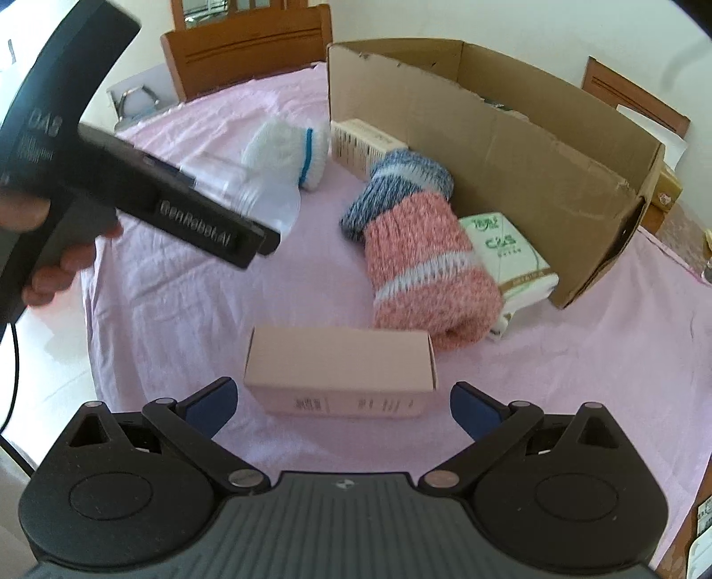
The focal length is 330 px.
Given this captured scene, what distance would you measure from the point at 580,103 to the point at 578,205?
0.232 metres

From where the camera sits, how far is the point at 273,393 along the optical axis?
5.35 inches

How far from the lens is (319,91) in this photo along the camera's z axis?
1.361ft

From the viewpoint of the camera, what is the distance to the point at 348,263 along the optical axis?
219 mm

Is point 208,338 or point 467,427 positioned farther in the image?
point 208,338

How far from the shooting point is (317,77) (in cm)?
46.3

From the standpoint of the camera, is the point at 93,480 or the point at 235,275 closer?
the point at 93,480

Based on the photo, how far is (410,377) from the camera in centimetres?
13.2

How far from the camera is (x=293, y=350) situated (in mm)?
140

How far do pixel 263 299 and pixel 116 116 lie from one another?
1.831m

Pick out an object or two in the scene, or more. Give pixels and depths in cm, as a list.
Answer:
- pink box [340,372]: 13.4 cm

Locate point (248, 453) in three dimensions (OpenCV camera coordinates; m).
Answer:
(-0.048, 0.073, 0.147)

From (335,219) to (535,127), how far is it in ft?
0.515

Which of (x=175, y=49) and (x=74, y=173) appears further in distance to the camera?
(x=175, y=49)

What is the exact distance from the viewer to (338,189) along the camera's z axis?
0.269m

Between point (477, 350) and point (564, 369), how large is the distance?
6.2 centimetres

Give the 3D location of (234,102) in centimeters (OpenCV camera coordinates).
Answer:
(-16.5, -30.1, 40.6)

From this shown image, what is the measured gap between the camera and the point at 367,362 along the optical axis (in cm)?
13.6
